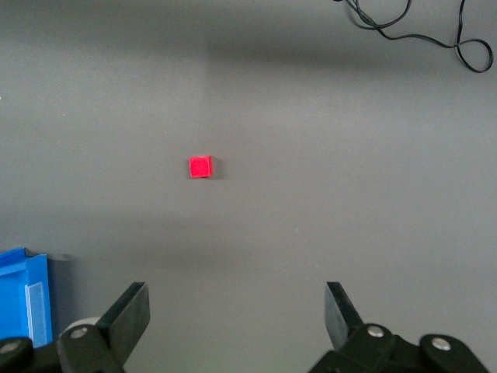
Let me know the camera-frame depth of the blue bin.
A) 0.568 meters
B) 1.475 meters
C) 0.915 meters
A) 0.568 meters

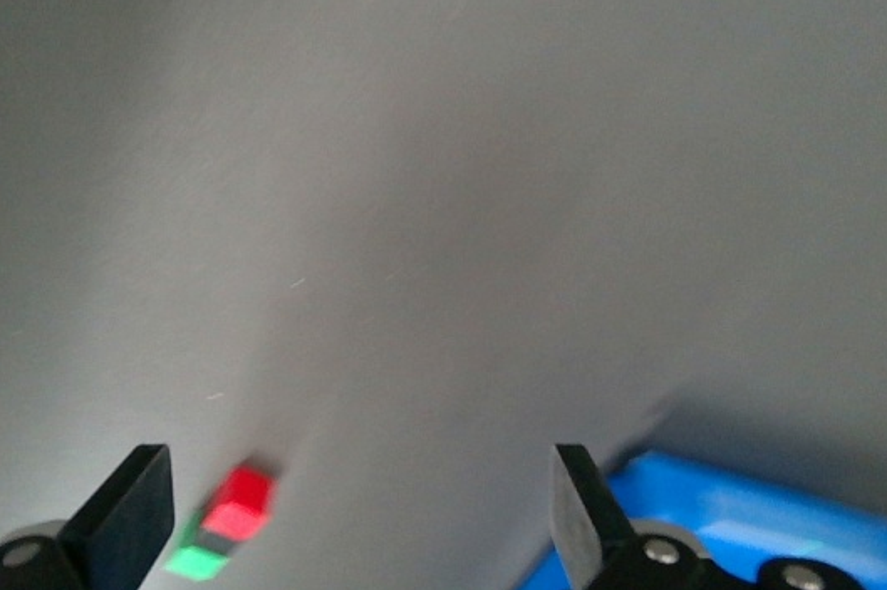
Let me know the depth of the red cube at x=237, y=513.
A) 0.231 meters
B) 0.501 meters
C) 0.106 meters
B) 0.501 meters

